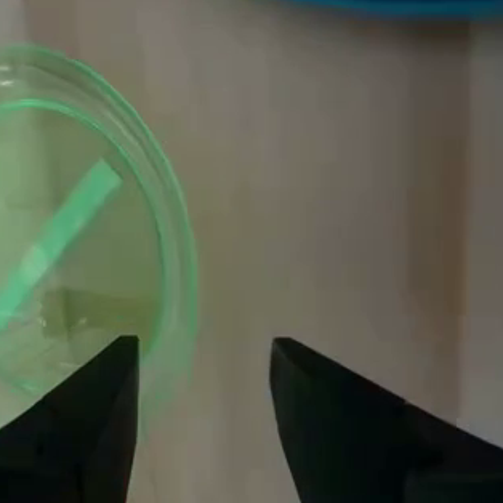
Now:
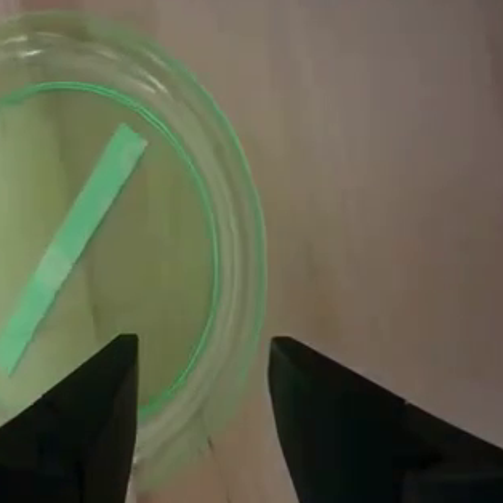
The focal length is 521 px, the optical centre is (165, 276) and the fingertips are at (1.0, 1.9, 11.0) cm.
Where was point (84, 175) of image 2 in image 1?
[65, 193]
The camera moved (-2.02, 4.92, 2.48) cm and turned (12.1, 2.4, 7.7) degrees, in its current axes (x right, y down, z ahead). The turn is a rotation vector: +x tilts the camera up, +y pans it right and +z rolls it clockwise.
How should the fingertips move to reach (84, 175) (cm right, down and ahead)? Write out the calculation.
Same point in image 1: (65, 193)
Lens distortion: small
Corrected for the turn = (65, 193) rotated by (-12.1, -2.4, -7.7) degrees = (40, 319)
Parallax in y = 319 − 175 = 144 px
Pixels from centre = 319 − 276 = 43 px
Depth = (focal length × move down − pixels from centre × move ahead) / parallax = (521 × 4.92 − 43 × 2.48) / 144 = (2563.32 − 106.64) / 144 = 2456.68 / 144 = 17.1 cm
Right of the camera = (x − centre x) × depth / focal length = (84 − 165) × 17.1 / 521 = -2.7 cm
Down from the camera = (y − centre y) × depth / focal length = (175 − 276) × 17.1 / 521 = -3.3 cm
From the fingertips = (right, down, depth) − fingertips = (-2.7, -3.3, 17.1) − (1.0, 1.9, 11.0) = (-3.7, -5.2, 6.1) cm
Between the fingers? no
